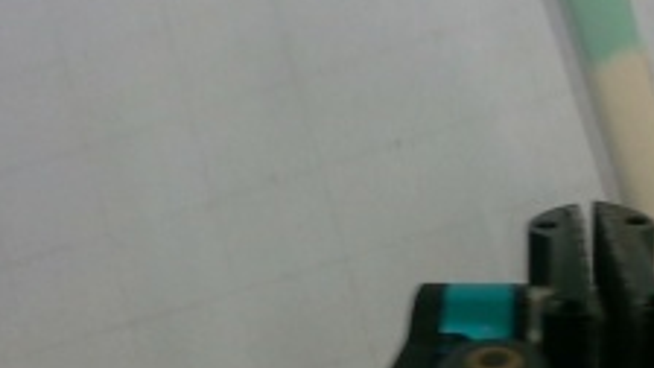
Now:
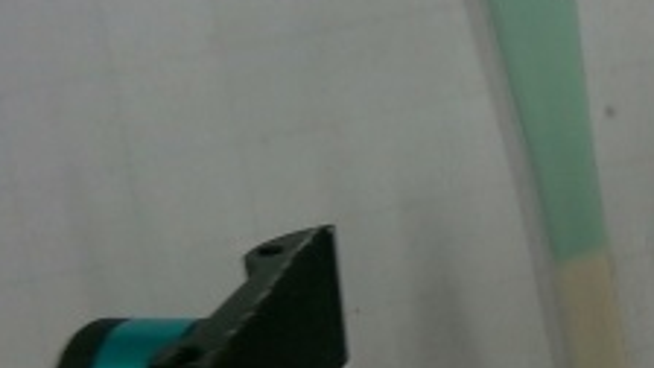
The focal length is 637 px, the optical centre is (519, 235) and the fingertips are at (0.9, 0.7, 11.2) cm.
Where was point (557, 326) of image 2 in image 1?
[599, 135]
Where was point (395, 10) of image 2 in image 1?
out of view
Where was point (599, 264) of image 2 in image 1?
[635, 64]
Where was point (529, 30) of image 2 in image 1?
out of view
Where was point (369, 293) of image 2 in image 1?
[408, 127]
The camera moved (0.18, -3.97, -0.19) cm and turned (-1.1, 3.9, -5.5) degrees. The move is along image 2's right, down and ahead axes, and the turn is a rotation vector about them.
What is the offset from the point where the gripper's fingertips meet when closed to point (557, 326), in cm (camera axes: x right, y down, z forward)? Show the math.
Match in image 1: (599, 135)
Lens distortion: small
Without the rotation = (599, 135) rotated by (1.1, -3.9, 5.5) degrees = (565, 129)
Disparity in y = 129 - 326 = -197 px
Pixels from centre = 129 - 235 = -106 px
Depth = (focal length * move down - pixels from centre * move ahead) / disparity = (637 * (-3.97) - (-106) * (-0.19)) / (-197) = (-2528.89 - 20.14) / (-197) = -2549.03 / (-197) = 12.9 cm
Right of the camera = (x - centre x) * depth / focal length = (557 - 519) * 12.9 / 637 = 0.8 cm
Down from the camera = (y - centre y) * depth / focal length = (326 - 235) * 12.9 / 637 = 1.8 cm
Offset = (right, down, depth) - fingertips = (0.8, 1.8, 12.9) - (0.9, 0.7, 11.2) = (-0.1, 1.1, 1.7) cm
If I closed now, would that point be between the fingertips? maybe
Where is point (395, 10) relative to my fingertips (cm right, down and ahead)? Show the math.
Match in image 1: out of view, so can't triangulate
Estimated depth: about 13.2 cm
Right of the camera = (x - centre x) * depth / focal length = (395 - 519) * 13.2 / 637 = -2.6 cm
Down from the camera = (y - centre y) * depth / focal length = (10 - 235) * 13.2 / 637 = -4.7 cm
Offset = (right, down, depth) - fingertips = (-2.6, -4.7, 13.2) - (0.9, 0.7, 11.2) = (-3.5, -5.4, 2.0) cm
If I closed now, would that point be between the fingertips? no
